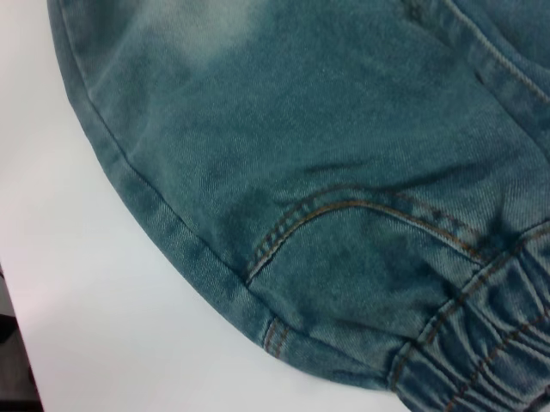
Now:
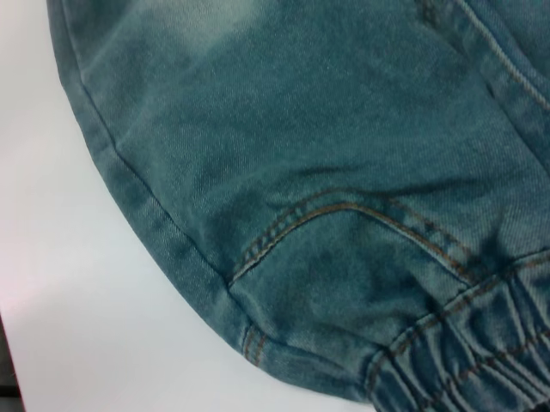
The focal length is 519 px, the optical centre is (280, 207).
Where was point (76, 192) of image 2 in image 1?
[94, 202]
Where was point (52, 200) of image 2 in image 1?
[71, 210]
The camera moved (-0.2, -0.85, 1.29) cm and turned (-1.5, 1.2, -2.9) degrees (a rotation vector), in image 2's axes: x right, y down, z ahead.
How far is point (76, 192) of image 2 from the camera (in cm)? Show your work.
Match in image 1: (94, 202)
Lens distortion: small
Corrected for the turn = (94, 202) rotated by (1.5, -1.2, 2.9) degrees = (82, 179)
Disparity in y = 179 - 192 = -13 px
Pixels from centre = 179 - 207 = -28 px
Depth = (focal length · move down - pixels from centre · move ahead) / disparity = (519 · (-0.85) - (-28) · 1.29) / (-13) = (-441.15 - (-36.12)) / (-13) = -405.03 / (-13) = 31.2 cm
